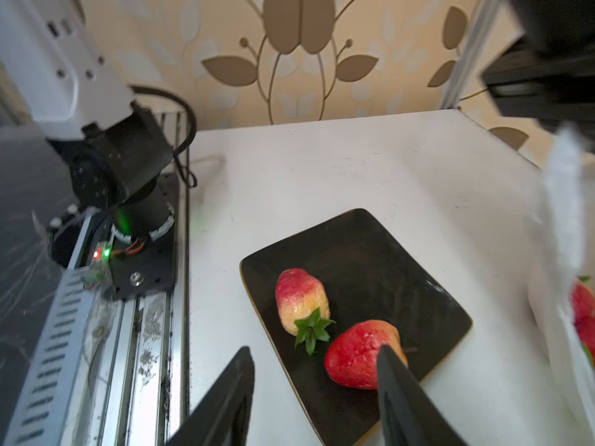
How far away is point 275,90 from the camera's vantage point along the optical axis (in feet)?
1.926

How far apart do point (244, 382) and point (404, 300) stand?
255 mm

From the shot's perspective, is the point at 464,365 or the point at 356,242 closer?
the point at 464,365

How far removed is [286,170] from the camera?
0.463 meters

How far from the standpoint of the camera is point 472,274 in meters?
0.330

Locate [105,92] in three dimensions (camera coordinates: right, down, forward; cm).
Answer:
(-16.9, -10.8, 23.1)

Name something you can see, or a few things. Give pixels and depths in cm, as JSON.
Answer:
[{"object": "tray", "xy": [375, 262], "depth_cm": 32.0}]

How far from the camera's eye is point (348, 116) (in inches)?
26.87

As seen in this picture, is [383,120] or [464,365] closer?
[464,365]

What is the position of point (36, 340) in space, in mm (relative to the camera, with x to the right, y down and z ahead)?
(-251, 106, 264)

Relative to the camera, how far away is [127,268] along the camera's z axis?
0.309m

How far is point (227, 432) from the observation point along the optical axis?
71 millimetres

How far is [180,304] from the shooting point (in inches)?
11.52

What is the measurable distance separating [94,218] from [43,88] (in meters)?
0.199

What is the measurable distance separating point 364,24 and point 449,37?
0.250 m

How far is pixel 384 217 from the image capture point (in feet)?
1.292

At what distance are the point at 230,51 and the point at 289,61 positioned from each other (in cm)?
12.7

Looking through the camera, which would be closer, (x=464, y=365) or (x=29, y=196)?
(x=464, y=365)
